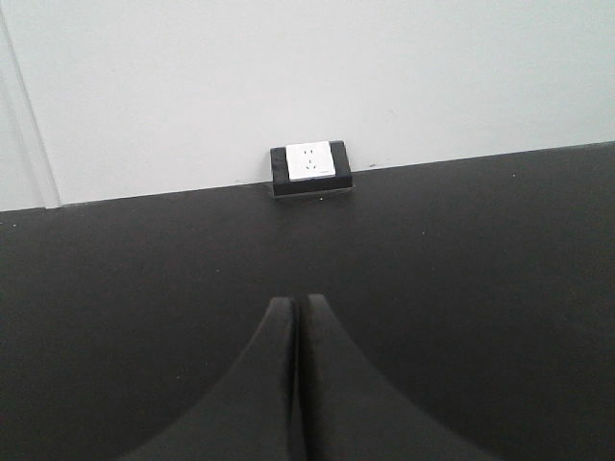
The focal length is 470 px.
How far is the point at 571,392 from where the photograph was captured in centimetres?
38.5

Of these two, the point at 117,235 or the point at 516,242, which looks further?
the point at 117,235

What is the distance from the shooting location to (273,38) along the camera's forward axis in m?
0.834

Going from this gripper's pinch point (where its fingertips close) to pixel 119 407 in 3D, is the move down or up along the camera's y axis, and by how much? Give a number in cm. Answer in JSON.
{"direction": "down", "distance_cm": 14.4}

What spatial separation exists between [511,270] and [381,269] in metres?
0.151

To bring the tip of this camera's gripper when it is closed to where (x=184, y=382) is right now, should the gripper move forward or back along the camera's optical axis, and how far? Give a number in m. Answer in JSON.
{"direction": "forward", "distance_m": 0.317}

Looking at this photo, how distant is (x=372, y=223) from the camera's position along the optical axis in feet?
2.348

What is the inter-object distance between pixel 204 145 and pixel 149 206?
15.2 centimetres

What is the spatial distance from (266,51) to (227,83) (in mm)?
91

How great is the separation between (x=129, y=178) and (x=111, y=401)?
0.564 m

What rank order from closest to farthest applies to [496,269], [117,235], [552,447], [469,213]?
[552,447] < [496,269] < [469,213] < [117,235]

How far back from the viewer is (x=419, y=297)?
527 millimetres

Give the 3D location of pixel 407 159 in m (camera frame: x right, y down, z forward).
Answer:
(0.219, -0.097, 0.942)

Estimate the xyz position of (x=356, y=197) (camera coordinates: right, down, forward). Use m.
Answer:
(0.102, -0.020, 0.815)

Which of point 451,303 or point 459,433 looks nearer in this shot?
point 459,433

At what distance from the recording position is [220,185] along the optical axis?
0.932 m

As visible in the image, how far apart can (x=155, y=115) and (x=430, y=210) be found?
0.519 m

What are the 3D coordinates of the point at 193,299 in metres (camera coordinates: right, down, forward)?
(-0.125, 0.109, 0.567)

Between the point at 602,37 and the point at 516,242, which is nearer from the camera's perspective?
the point at 516,242

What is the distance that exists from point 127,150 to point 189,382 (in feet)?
1.884

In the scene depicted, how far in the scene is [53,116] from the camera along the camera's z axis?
85.8 centimetres

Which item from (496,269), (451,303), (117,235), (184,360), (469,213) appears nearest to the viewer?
(184,360)

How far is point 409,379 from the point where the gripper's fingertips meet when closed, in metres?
0.333

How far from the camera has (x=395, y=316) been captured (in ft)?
1.639

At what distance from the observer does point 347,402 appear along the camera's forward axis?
71 millimetres

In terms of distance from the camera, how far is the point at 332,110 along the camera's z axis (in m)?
0.893

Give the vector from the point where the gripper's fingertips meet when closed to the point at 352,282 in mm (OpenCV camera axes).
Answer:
(65, 59, 446)
